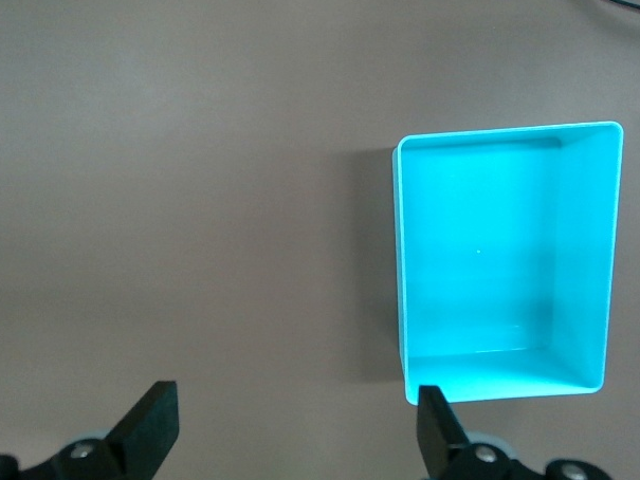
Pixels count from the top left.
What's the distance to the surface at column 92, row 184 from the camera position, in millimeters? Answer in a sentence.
The camera sees the surface at column 92, row 184 at a depth of 549 mm.
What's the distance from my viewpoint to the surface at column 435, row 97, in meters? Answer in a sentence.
Measured from the camera, the surface at column 435, row 97 is 0.519 m away.
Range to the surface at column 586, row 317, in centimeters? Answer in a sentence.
The range from the camera to the surface at column 586, row 317 is 51.1 cm.
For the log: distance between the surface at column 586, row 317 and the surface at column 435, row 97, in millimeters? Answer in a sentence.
The distance from the surface at column 586, row 317 to the surface at column 435, row 97 is 341 mm.
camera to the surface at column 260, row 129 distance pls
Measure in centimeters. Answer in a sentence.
Looking through the camera, the surface at column 260, row 129 is about 53.1 cm away.
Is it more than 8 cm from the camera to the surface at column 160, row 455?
Yes.
